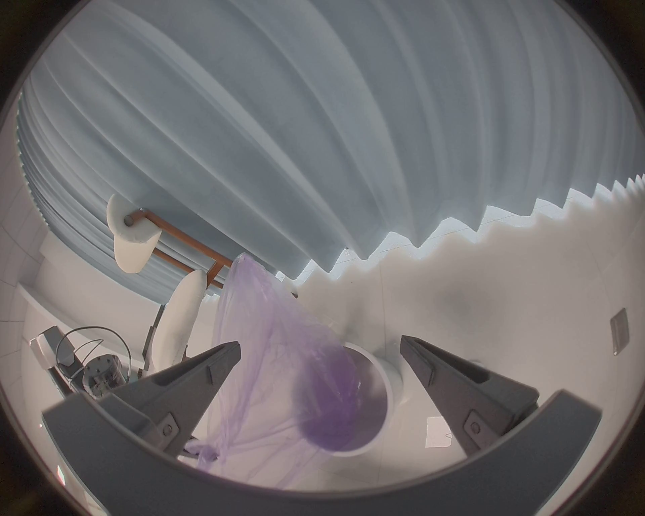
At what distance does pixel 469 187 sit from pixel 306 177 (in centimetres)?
43.3

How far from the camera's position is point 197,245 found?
470 mm

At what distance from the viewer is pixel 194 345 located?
3.883 ft

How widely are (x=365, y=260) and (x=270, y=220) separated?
15.80 inches

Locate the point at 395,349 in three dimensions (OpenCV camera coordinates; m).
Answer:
(0.223, 0.271, 0.459)

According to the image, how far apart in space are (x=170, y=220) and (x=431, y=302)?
983 millimetres

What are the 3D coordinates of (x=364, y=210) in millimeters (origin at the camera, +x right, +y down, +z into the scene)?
(133, -151, 516)

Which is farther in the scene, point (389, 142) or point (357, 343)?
point (357, 343)

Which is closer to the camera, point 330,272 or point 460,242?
point 460,242

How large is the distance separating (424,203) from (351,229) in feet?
0.74

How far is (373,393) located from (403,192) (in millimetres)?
548

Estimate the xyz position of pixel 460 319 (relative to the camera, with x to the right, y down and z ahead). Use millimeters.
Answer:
(391, 170, 390)

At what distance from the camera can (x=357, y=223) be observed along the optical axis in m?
0.53

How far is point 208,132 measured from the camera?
314 millimetres

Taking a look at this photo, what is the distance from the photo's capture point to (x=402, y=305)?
515mm

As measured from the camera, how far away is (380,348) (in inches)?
19.16

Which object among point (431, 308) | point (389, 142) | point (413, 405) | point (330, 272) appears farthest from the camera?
point (330, 272)

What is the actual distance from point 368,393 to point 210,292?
55.56 inches

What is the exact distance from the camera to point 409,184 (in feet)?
1.16

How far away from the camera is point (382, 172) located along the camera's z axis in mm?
385

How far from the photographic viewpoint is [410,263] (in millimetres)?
571

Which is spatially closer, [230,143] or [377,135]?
[377,135]

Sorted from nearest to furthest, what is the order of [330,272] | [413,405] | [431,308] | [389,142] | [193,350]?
[389,142]
[413,405]
[431,308]
[330,272]
[193,350]
